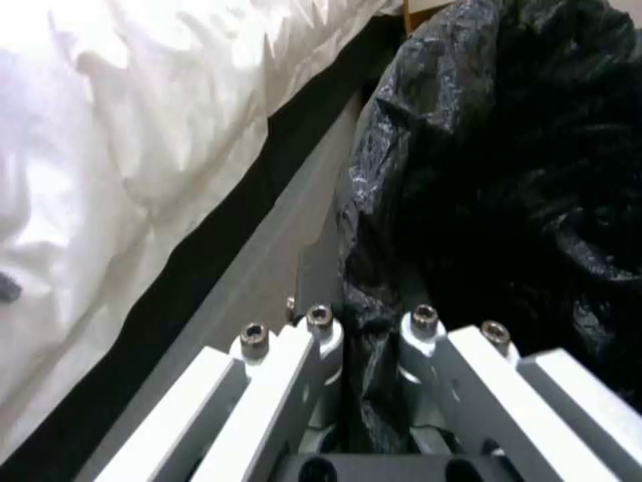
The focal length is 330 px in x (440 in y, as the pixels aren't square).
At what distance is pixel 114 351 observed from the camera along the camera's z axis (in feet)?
1.161

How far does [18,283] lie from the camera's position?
254 mm

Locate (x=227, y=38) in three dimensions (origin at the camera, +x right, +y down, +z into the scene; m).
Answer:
(-0.115, -0.188, 0.404)

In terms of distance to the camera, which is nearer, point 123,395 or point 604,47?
point 604,47

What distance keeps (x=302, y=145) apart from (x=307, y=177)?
0.165ft

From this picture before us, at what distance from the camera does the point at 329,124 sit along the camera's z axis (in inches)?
30.75

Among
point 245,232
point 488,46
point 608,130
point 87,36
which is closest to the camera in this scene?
point 488,46

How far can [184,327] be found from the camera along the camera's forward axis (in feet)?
1.440

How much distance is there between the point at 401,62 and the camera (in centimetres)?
11.9

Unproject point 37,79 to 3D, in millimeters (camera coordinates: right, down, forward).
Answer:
(-227, -97, 260)

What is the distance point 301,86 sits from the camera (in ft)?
1.989

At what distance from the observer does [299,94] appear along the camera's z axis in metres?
0.635

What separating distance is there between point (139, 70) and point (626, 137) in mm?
376

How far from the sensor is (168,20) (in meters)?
0.347

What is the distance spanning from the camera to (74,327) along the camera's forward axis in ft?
0.969

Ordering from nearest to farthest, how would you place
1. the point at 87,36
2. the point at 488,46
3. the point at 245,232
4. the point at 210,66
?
the point at 488,46
the point at 87,36
the point at 210,66
the point at 245,232

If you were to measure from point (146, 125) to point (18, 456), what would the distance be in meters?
0.249

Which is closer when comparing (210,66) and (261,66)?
(210,66)

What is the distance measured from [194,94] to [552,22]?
34.0cm

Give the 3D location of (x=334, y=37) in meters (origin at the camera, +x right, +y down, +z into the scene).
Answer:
(0.031, -0.323, 0.692)

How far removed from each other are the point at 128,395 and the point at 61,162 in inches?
8.25

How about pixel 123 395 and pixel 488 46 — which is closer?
pixel 488 46

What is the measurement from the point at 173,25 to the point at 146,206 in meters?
0.149
